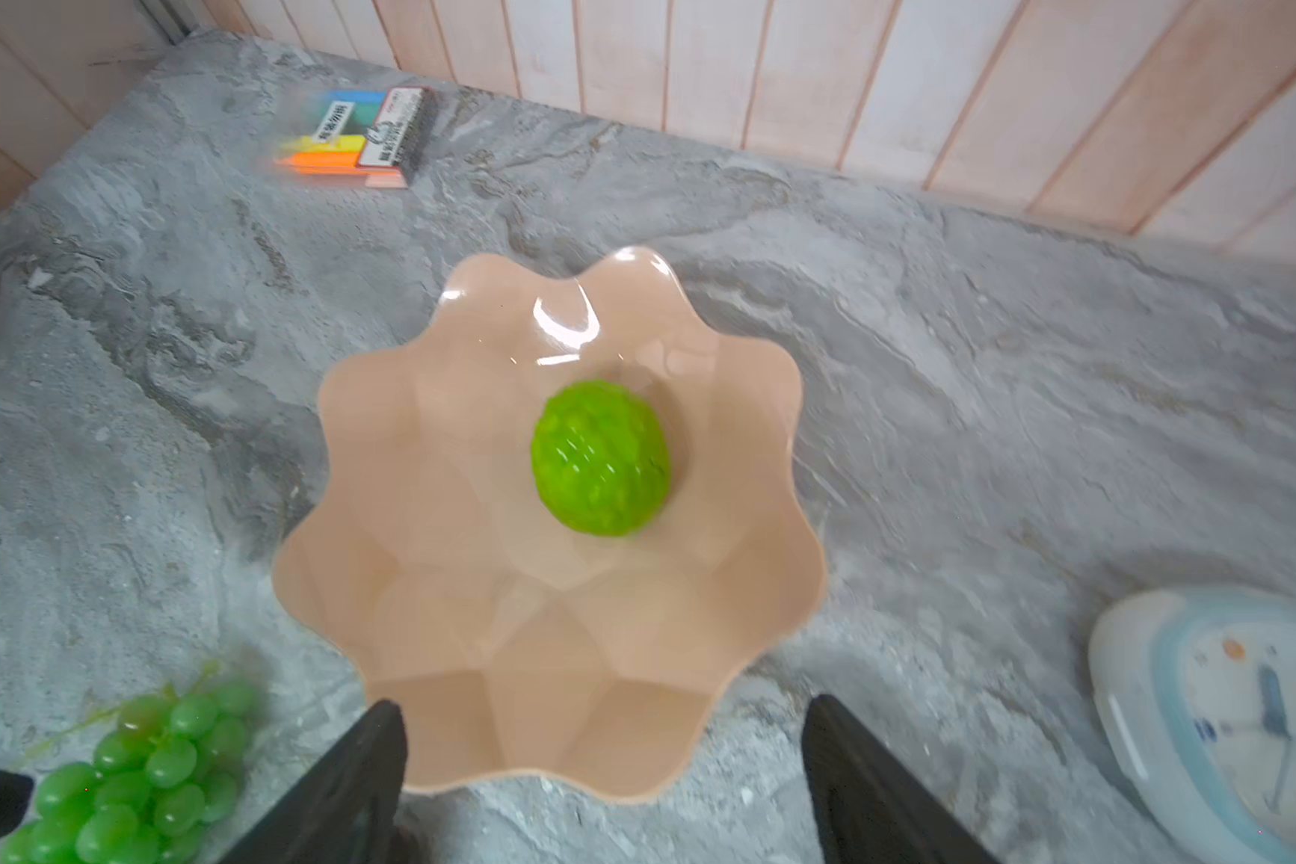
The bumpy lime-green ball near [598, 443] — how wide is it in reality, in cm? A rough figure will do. 6 cm
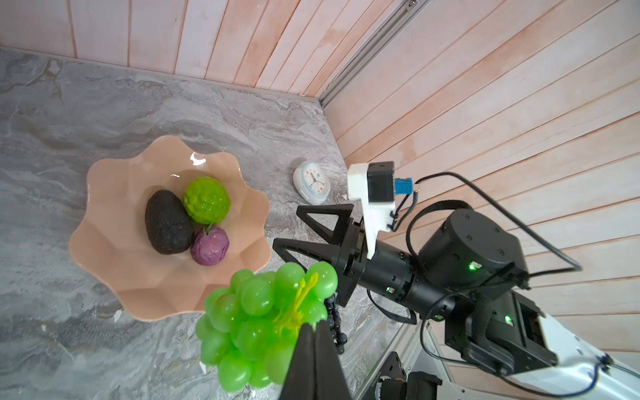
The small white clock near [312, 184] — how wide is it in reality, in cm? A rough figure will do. 10 cm
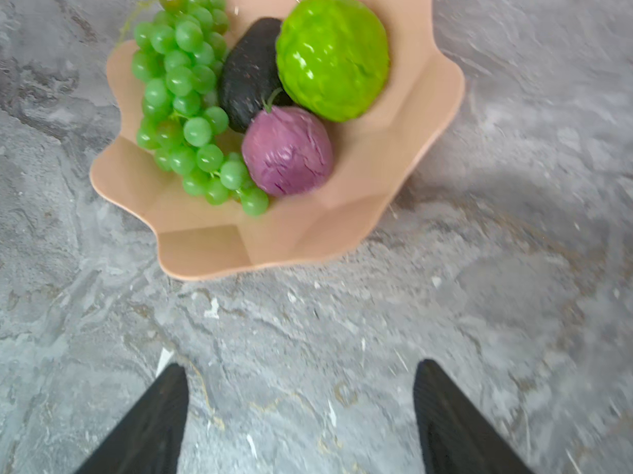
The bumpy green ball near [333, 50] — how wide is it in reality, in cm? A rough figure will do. 7 cm
